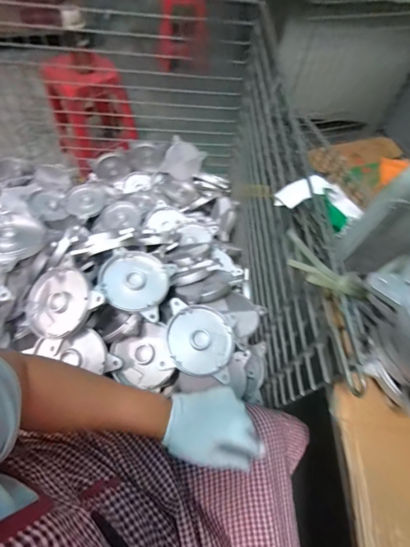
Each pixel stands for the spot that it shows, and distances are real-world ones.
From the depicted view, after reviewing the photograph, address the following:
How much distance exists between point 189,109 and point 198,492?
111.7cm

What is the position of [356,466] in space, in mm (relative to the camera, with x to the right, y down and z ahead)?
(176, 224, 360)

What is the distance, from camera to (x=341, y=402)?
394 millimetres

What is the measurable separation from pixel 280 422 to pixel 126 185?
1.071 m

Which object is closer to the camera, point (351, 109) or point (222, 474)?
point (222, 474)

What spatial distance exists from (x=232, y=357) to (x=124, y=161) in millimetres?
940

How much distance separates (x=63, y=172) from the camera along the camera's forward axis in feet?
4.135

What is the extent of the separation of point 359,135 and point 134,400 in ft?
6.131

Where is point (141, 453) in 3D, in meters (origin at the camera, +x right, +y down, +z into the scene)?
(-0.088, 0.250, 0.431)

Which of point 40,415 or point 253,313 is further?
point 253,313

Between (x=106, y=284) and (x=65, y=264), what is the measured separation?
0.295 ft

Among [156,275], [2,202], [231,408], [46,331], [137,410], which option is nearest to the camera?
[137,410]

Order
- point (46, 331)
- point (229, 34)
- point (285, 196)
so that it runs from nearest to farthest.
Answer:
point (285, 196) < point (46, 331) < point (229, 34)

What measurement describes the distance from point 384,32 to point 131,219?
1378 millimetres

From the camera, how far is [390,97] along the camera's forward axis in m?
1.624

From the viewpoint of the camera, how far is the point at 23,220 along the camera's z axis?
650 mm

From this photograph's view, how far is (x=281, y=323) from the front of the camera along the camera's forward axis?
2.043 ft

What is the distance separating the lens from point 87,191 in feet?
3.538

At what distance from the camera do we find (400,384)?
368 millimetres

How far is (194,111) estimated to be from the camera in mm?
1107

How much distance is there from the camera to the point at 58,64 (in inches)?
44.23

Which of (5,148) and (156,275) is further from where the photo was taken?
(5,148)

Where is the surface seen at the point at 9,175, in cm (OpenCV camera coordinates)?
(-78.9, -39.7, 125.1)
